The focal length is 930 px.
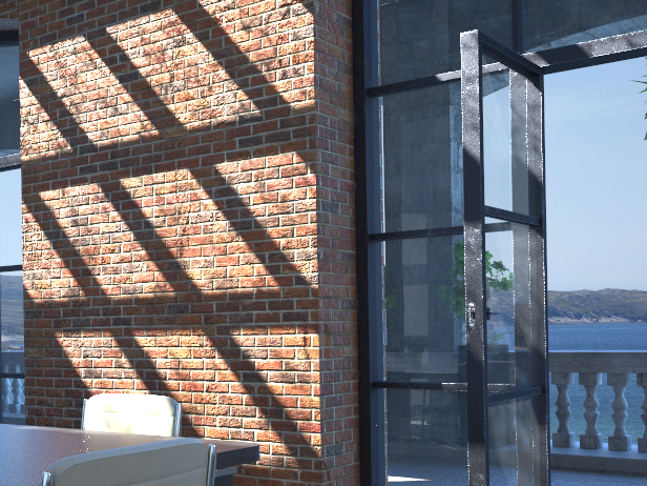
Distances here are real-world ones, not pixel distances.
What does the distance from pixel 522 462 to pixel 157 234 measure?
253 centimetres

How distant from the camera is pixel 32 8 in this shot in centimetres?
637

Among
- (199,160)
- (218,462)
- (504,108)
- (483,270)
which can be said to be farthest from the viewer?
(199,160)

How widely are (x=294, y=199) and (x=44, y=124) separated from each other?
2148 millimetres

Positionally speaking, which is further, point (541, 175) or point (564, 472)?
point (564, 472)

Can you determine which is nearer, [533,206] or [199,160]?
[533,206]

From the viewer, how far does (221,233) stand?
17.6 ft

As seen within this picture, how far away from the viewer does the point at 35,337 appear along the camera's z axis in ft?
20.3

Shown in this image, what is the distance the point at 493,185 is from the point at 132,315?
2.47m

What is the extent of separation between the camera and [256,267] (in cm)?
520

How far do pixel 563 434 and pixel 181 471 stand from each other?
21.3ft

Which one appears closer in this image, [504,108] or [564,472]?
[504,108]

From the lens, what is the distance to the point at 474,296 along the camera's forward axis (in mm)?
4102

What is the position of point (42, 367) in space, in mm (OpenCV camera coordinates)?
(-1900, 836, 6131)

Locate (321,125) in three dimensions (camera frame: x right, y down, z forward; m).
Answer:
(-0.01, -0.63, 5.10)

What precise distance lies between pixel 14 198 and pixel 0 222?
0.24 m

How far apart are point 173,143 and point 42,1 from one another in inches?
63.3

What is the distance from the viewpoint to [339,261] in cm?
517

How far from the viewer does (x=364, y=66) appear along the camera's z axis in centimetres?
538

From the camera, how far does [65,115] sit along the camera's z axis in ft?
20.1

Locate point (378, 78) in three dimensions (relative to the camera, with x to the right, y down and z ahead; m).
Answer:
(0.31, -0.92, 5.41)

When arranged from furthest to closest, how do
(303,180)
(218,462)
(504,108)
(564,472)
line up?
(564,472), (303,180), (504,108), (218,462)

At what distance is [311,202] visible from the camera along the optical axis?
16.5 feet
